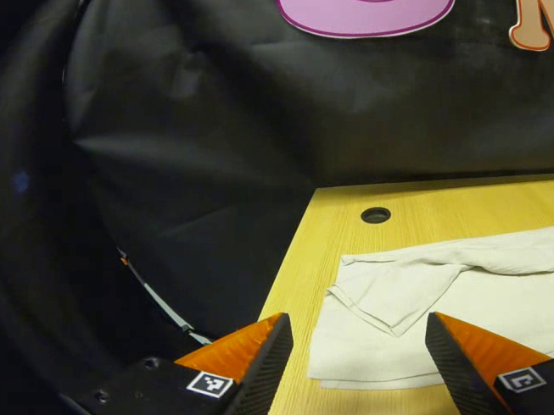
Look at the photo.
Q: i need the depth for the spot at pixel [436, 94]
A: 35.2 centimetres.
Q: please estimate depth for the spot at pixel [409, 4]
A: 25.4 centimetres.
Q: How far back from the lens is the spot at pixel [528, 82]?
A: 27.1 centimetres.
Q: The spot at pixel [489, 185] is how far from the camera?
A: 43.2 centimetres.
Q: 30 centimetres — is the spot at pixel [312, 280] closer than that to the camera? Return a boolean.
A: False
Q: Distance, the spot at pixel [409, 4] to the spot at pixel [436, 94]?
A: 18.2 centimetres.
